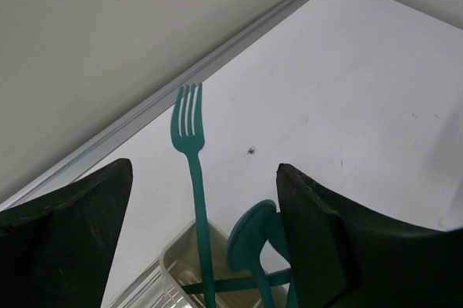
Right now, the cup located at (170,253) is 7.9 cm from the gripper tips.
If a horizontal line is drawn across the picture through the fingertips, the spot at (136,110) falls above it.
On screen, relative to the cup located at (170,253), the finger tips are higher.
